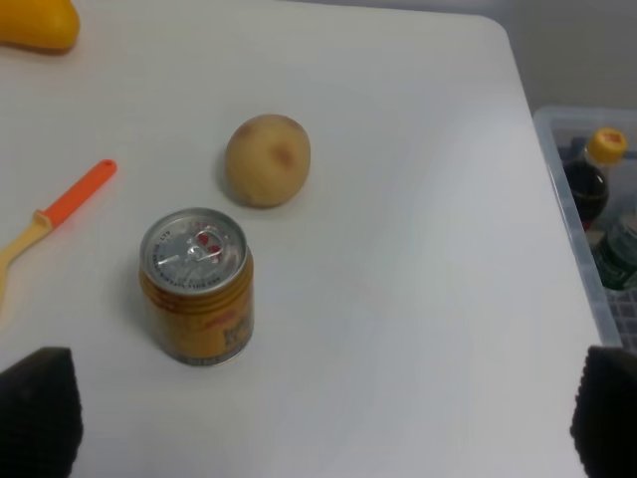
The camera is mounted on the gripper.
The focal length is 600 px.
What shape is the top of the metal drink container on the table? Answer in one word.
Round

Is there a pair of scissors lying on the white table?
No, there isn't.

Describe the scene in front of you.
A white table holds a golden-brown drink can, a round tan object, a utensil with an orange end, and part of a yellow object near the corner. To the right, a grey bin holds a dark bottle with a yellow cap and a green item. The dark tips of your gripper show at the lower left and right edges.

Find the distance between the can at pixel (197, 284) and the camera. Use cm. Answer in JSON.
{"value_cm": 33.1}

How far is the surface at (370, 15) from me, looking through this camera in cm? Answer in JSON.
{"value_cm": 64.8}

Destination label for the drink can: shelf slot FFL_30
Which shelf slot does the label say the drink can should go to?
Shelf slot FFL_30

